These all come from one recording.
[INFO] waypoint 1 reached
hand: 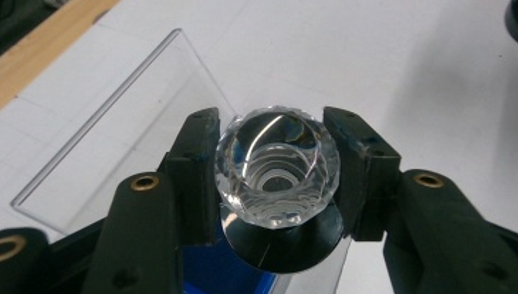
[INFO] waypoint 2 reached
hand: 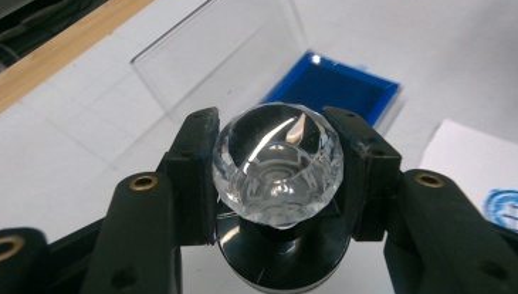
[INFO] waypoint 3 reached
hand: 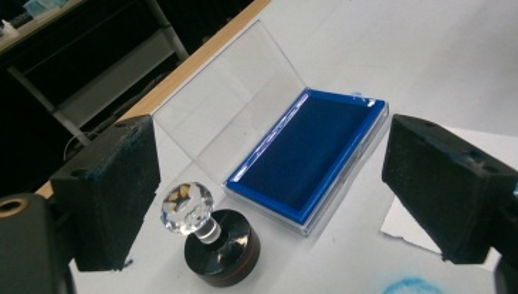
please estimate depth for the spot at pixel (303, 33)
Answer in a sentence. It's 44 cm away.
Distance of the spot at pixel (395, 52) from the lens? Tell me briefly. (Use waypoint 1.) Estimated at 30 cm.
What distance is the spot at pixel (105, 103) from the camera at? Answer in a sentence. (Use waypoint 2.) The camera is 29 cm from the spot at pixel (105, 103).
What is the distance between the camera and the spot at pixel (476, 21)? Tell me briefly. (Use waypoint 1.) Close to 32 cm.
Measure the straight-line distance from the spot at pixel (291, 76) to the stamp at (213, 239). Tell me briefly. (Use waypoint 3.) About 18 cm apart.
